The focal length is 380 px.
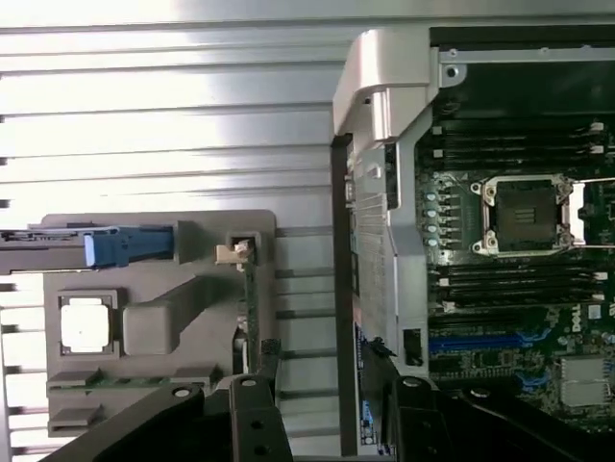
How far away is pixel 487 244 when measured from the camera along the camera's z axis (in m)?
0.349

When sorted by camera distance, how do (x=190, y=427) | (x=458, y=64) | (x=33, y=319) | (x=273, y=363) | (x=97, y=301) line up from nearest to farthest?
(x=190, y=427)
(x=273, y=363)
(x=458, y=64)
(x=97, y=301)
(x=33, y=319)

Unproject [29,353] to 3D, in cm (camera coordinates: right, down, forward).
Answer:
(-27.3, 11.6, 36.8)

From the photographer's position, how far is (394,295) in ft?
0.663

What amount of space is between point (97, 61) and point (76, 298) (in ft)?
0.735

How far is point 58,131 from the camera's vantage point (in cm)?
36.0

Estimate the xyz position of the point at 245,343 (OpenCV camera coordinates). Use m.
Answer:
(-0.047, 0.082, 0.288)

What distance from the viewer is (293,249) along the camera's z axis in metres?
0.367

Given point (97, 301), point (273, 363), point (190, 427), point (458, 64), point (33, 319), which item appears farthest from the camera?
point (33, 319)

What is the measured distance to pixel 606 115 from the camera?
0.353m

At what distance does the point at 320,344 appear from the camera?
371 millimetres

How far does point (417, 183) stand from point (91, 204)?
1.015ft

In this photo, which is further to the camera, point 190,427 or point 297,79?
point 297,79

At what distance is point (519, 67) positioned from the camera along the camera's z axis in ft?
0.680

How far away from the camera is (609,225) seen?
1.165 feet

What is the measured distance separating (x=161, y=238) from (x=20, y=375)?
0.228m

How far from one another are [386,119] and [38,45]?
35.6 cm

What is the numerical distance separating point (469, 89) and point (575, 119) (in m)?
0.165

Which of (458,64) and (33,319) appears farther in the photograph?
(33,319)

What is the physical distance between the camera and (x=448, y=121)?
0.342 meters

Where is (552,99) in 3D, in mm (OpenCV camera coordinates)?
(198, -109, 302)

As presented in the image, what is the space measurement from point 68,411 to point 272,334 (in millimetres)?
204
